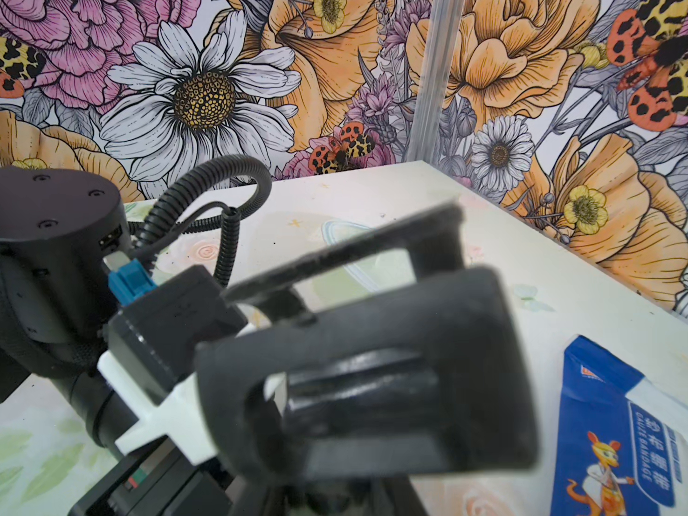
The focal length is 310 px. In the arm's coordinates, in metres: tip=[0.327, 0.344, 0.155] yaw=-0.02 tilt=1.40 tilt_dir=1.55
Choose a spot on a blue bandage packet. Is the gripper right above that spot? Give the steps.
Blue bandage packet: at (603, 444)
Where the gripper would land: (328, 441)
Gap right in the image ≈ 0.184 m
Gap up in the image ≈ 0.055 m
Image right, in the arm's axes = (cos(yaw), sin(yaw)) = (cos(-0.02), sin(-0.02)) = (1.000, -0.020)
Image up, in the arm's axes = (-sin(yaw), cos(yaw)) = (0.020, 1.000)
Move = gap right × image right + gap up × image up = 0.184 × (1.000, -0.020) + 0.055 × (0.020, 1.000) = (0.185, 0.051) m
Goal = tip + move = (0.327, 0.344) + (0.185, 0.051) = (0.512, 0.395) m
Length of the move = √(0.185² + 0.051²) = 0.192 m
Lined up (within 0.02 m)? 0.192 ≥ 0.02, so no
